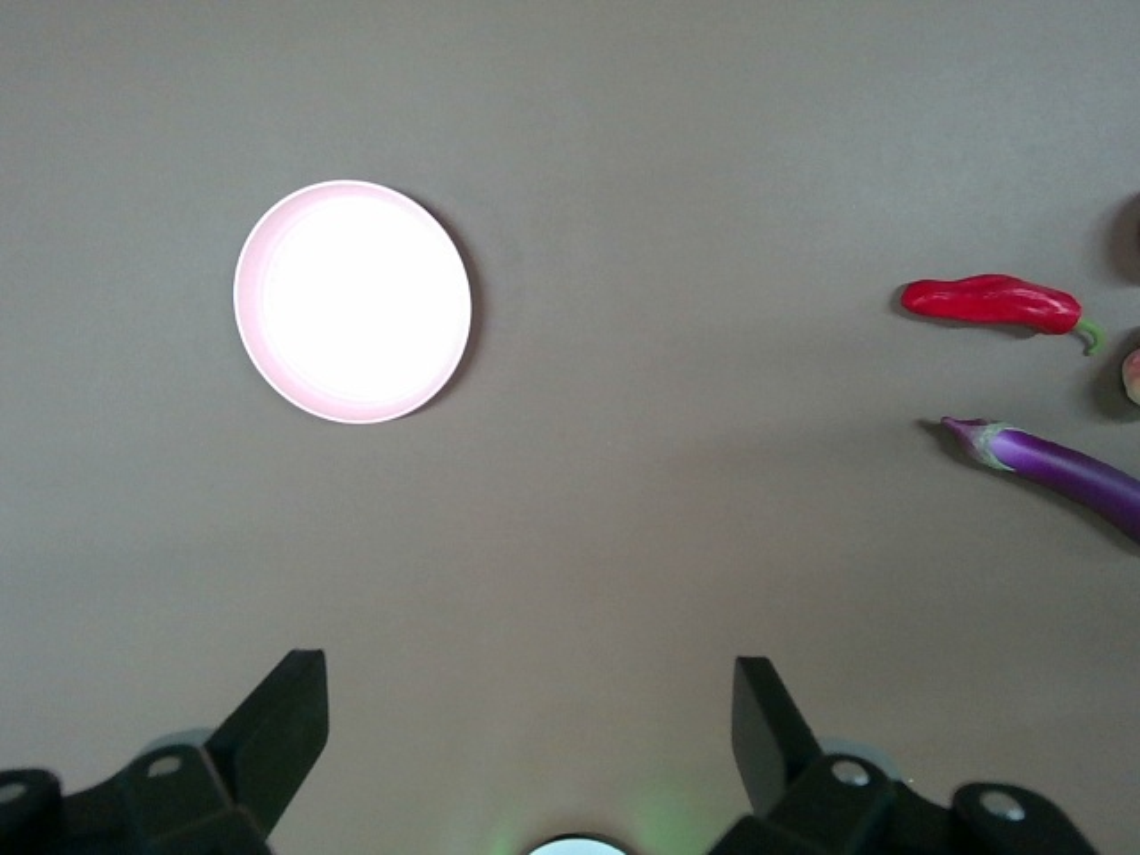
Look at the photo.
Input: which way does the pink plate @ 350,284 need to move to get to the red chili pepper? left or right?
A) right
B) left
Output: A
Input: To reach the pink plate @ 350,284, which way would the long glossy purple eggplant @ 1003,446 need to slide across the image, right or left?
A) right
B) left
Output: B
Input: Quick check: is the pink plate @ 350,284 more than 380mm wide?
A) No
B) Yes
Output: A
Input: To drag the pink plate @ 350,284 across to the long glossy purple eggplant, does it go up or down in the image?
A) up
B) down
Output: B
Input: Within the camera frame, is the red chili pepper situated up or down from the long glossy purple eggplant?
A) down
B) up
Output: B
